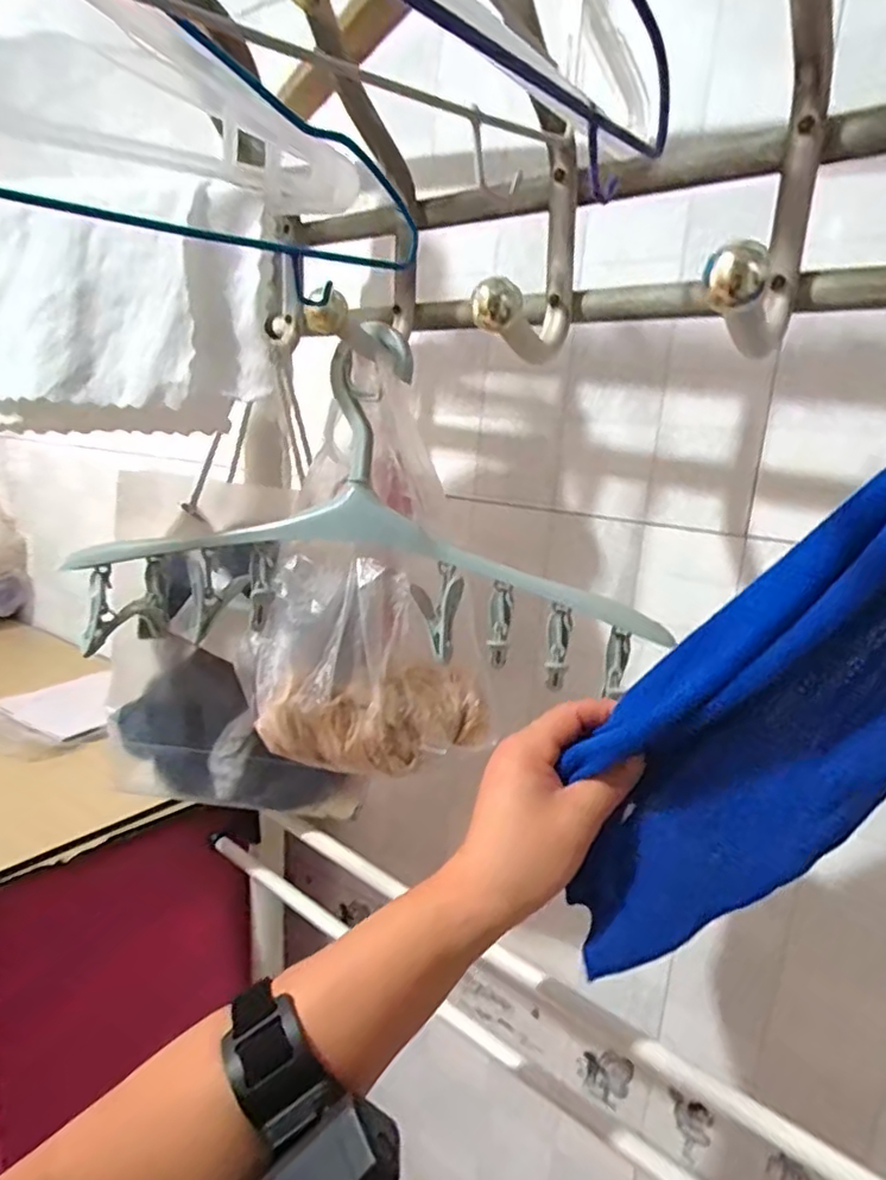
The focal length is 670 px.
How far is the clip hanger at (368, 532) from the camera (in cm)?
44.0
